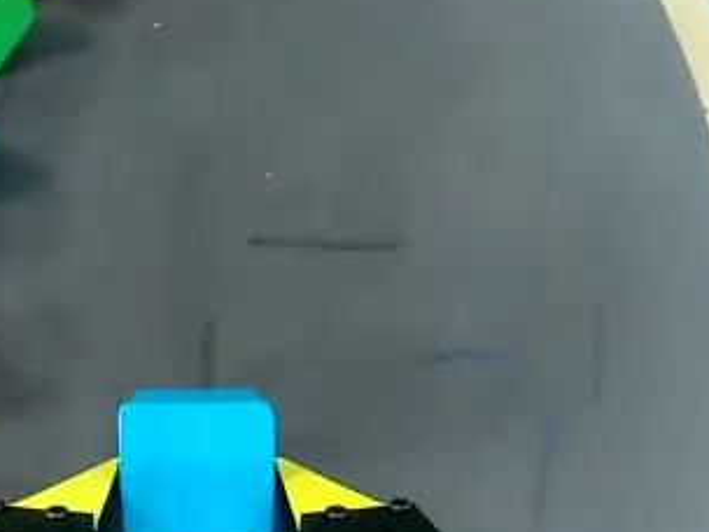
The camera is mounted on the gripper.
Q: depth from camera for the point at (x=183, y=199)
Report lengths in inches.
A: 5.6 in
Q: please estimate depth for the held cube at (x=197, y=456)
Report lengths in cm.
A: 8.0 cm
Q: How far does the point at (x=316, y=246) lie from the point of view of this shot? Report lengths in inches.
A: 6.0 in
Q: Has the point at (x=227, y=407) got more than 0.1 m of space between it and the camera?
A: no
